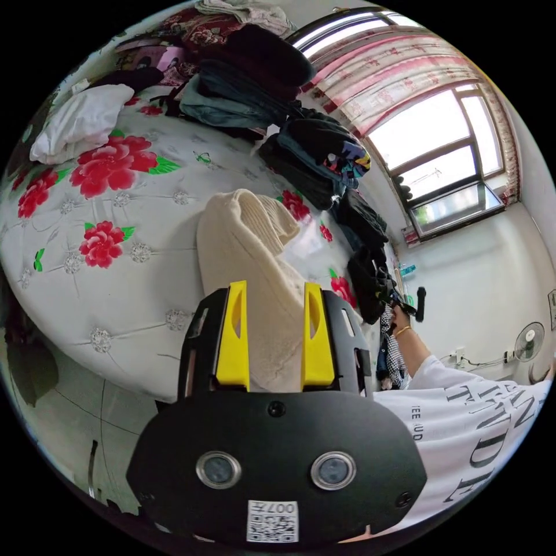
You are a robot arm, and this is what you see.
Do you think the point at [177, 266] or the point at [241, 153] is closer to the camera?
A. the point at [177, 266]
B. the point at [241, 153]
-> A
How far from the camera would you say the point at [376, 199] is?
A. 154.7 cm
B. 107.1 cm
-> A
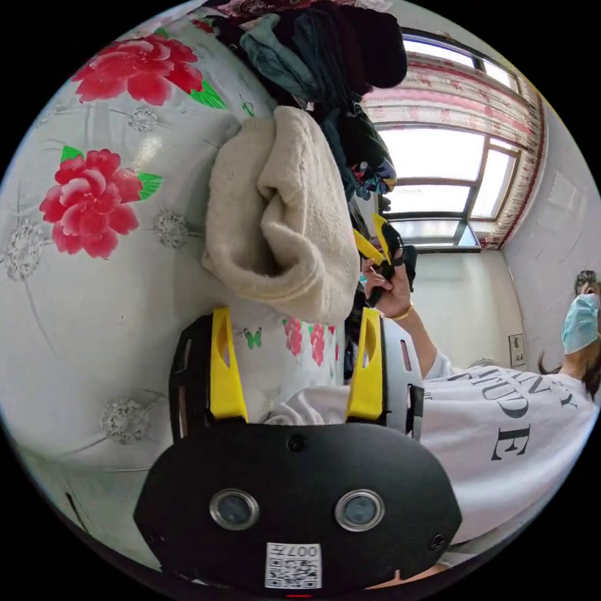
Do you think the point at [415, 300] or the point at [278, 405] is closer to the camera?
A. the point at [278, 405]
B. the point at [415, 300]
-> A
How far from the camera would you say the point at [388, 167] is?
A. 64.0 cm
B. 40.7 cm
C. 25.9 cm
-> B
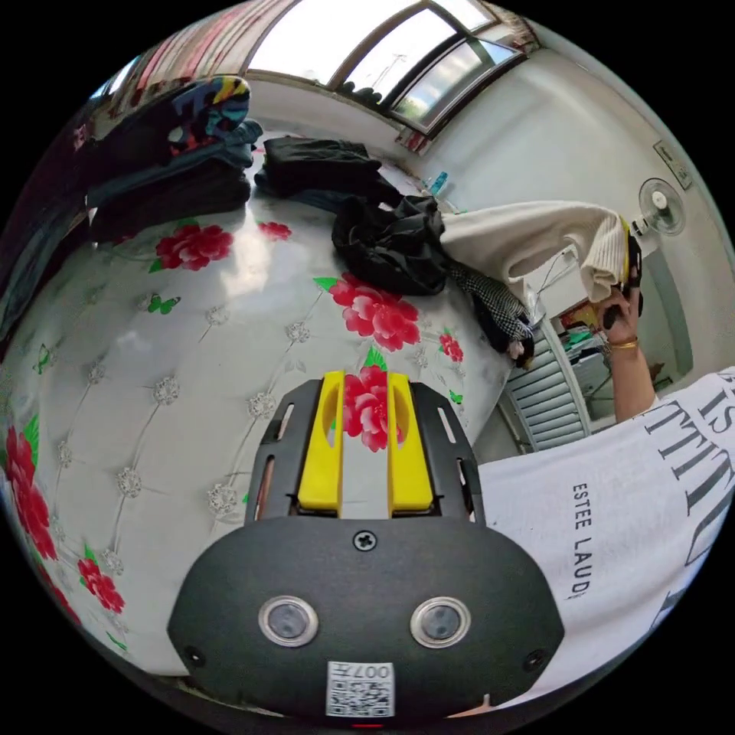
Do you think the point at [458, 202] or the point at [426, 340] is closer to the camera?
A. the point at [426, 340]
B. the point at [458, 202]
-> A
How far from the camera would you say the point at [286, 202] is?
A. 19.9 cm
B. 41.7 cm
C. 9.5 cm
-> B
